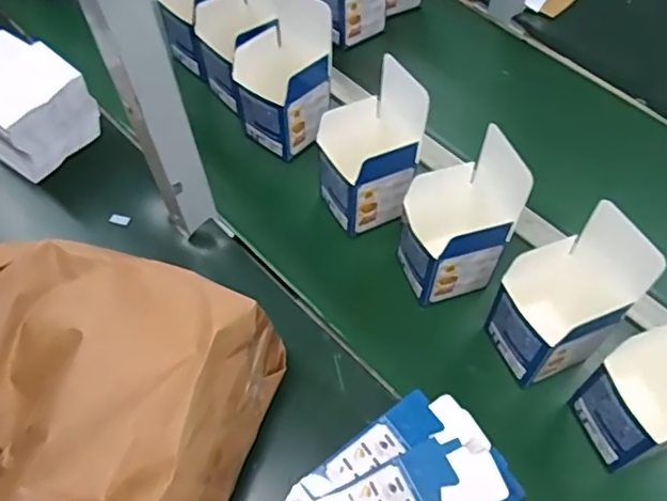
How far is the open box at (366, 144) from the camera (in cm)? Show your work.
Opposite edges: (387, 53), (350, 235)
True size ≈ 21.0 cm
Apparent size = sqrt((387 - 350)^2 + (235 - 53)^2) = 186 px
Focal length ≈ 600 px
Distance from the camera = focal length * true size / apparent size = 600 * 21.0 / 186 = 67.7 cm
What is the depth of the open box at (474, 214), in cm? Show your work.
Opposite edges: (401, 266), (530, 172)
True size ≈ 16.7 cm
Apparent size = sqrt((530 - 401)^2 + (266 - 172)^2) = 160 px
Distance from the camera = focal length * true size / apparent size = 600 * 16.7 / 160 = 62.6 cm
